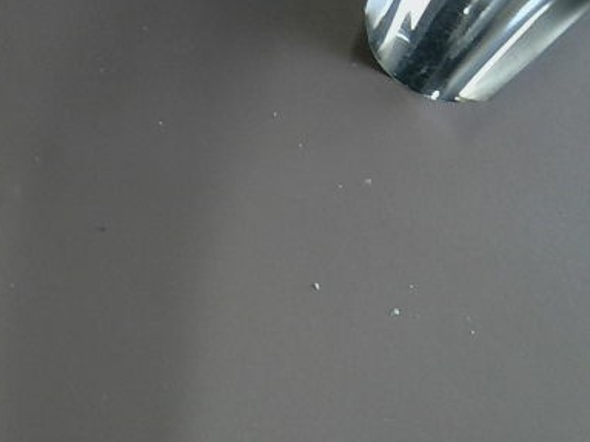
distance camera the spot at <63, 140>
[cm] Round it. I'd estimate 34 cm.
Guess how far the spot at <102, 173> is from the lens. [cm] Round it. About 34 cm.
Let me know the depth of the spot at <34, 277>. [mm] 342 mm, roughly.
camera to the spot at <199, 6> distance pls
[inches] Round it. Approximately 13 in.
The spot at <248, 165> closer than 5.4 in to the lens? no
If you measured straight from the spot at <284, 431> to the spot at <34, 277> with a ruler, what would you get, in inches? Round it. Close to 6 in.
